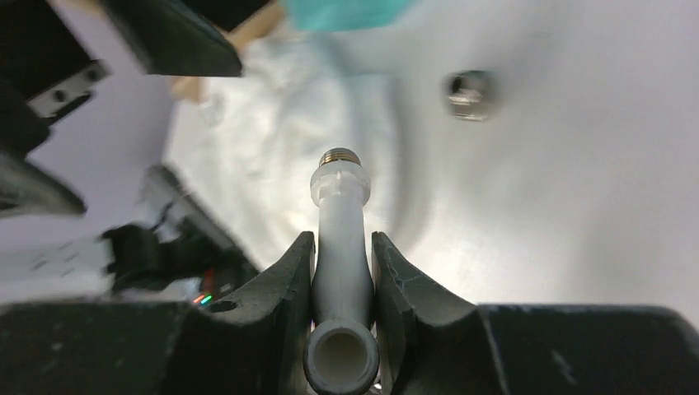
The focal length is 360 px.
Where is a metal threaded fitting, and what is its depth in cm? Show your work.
Pixel: (338, 154)
Opposite edges: (321, 157), (357, 156)
Size in pixels = √((357 − 321)² + (157 − 156)²) = 36 px
Physical size ≈ 1.7 cm
Distance from the camera = focal length × physical size ÷ size in pixels = 360 × 1.7 ÷ 36 = 17.0 cm
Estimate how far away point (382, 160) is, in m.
0.318
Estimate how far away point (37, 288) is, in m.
0.396
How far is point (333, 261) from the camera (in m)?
0.125
